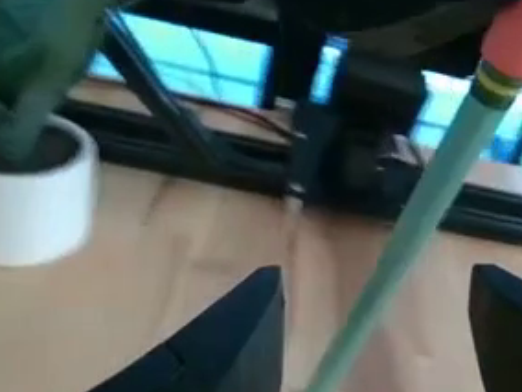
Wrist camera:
Input: Seen from the camera, which is farther off, the spot at [419, 308] or the spot at [300, 157]? Reply in plain English.
Output: The spot at [300, 157] is deeper.
Input: What's the distance to the spot at [35, 100] from the camera position? Reply in plain English.
Output: The camera is 15.3 inches from the spot at [35, 100].
Input: Distance from camera: which is greater, the spot at [267, 52] or the spot at [193, 376]? Reply in plain English.
Output: The spot at [267, 52] is more distant.
Input: What distance is the spot at [238, 260] from the camera at? Reply in plain English.
Output: Roughly 18.9 inches.
Input: Distance from the spot at [419, 308] to the spot at [193, 376]? Reply in plain English.
Output: 16.9 inches or so.
Input: What's the depth to the spot at [83, 249]? Reply in plain English.
Output: Roughly 18.1 inches.
